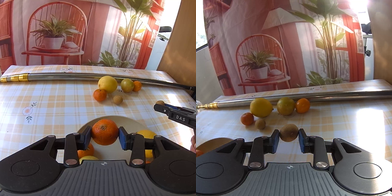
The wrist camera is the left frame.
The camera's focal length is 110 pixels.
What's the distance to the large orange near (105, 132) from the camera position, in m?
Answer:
0.122 m or so.
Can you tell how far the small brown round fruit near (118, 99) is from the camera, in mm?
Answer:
It's 316 mm away.
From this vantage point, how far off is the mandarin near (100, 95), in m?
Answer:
The depth is 0.309 m.
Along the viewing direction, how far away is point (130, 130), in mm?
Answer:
Point (130, 130) sits about 250 mm away.
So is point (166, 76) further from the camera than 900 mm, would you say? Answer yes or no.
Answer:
no
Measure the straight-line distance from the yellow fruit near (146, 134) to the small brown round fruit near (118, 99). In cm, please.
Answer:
Roughly 14.1 cm in a straight line.
